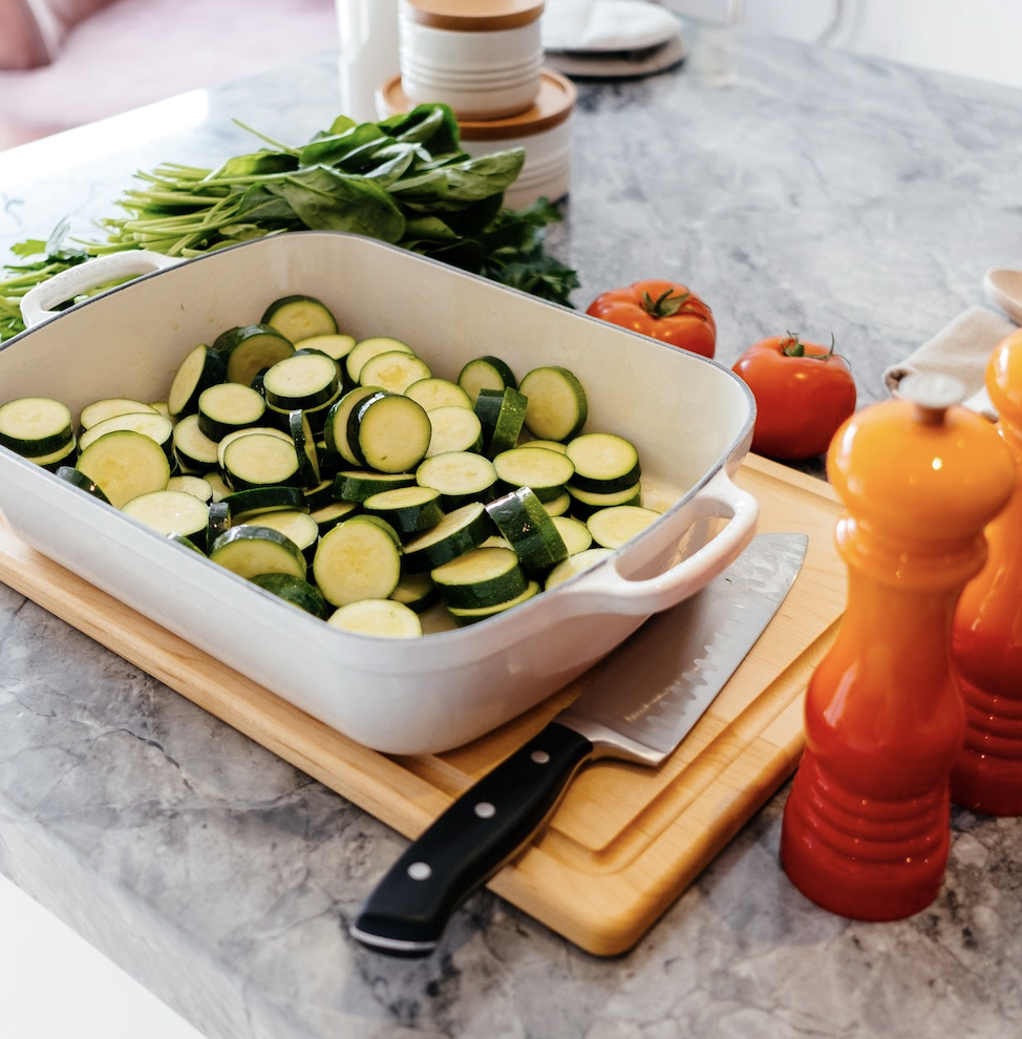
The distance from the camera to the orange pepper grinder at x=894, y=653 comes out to 645 millimetres.
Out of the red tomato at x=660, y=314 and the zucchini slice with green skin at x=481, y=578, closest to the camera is the zucchini slice with green skin.
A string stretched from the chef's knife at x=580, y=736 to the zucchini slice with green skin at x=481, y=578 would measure 86 millimetres.
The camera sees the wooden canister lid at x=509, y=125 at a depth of 1136 millimetres.
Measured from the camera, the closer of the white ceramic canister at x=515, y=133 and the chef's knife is the chef's knife.
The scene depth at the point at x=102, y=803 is 741 millimetres.
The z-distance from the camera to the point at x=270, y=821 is 734 millimetres.
